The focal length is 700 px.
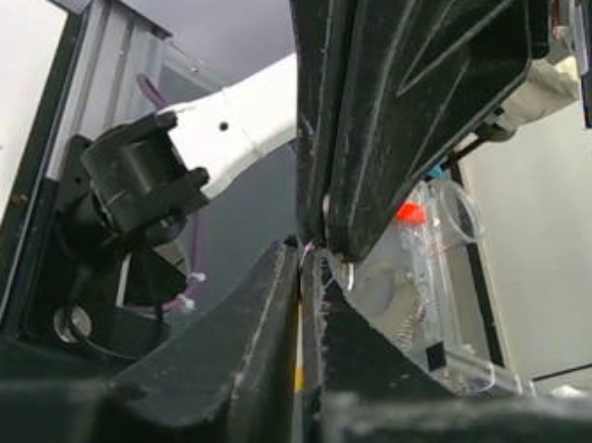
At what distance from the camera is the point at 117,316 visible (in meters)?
0.574

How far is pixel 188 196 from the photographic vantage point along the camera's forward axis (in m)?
0.488

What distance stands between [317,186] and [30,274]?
44.2cm

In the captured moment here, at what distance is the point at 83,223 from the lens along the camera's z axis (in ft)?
1.809

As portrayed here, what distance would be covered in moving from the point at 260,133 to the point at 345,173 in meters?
0.362

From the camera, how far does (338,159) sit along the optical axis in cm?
14.6

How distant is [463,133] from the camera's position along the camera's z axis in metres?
0.168

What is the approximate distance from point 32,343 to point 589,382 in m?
2.208

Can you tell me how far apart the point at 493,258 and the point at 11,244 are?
8.199ft

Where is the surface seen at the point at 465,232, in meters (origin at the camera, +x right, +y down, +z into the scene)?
(0.249, 0.015, 1.012)

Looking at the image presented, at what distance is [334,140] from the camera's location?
0.148 m

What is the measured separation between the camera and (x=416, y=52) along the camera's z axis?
0.153 m

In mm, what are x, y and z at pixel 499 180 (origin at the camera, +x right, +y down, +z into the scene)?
(874, -176, 2948)

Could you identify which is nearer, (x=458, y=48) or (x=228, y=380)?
(x=228, y=380)

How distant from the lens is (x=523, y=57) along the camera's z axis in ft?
0.581

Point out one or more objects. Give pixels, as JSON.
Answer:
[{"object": "keyring", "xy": [308, 253]}]

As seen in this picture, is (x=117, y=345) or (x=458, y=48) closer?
(x=458, y=48)

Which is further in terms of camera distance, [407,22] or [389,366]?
[407,22]
